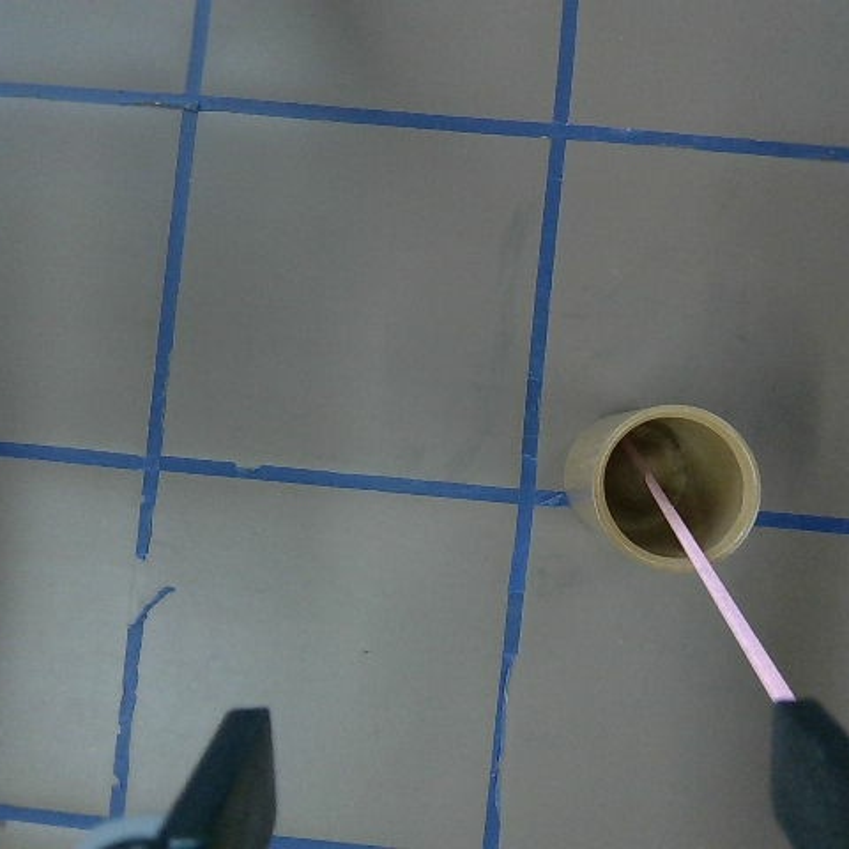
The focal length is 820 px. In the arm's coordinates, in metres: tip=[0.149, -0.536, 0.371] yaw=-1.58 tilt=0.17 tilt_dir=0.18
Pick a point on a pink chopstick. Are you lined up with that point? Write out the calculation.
Pink chopstick: pixel (718, 593)
Going straight down, the gripper lands at: (496, 556)
Offset right in the picture ≈ 0.101 m
Offset up in the picture ≈ -0.005 m
Picture right, in the arm's axes = (cos(yaw), sin(yaw)) = (cos(-1.58), sin(-1.58)) = (-0.009, -1.000)
Picture up, in the arm's axes = (-sin(yaw), cos(yaw)) = (1.000, -0.009)
Move = offset right × picture right + offset up × picture up = 0.101 × (-0.009, -1.000) + (-0.005) × (1.000, -0.009) = (-0.006, -0.101) m
Goal = tip + move = (0.149, -0.536) + (-0.006, -0.101) = (0.143, -0.637) m
Length of the move = √((-0.006)² + (-0.101)²) = 0.101 m
Lined up (within 0.02 m)? 0.101 ≥ 0.02, so no
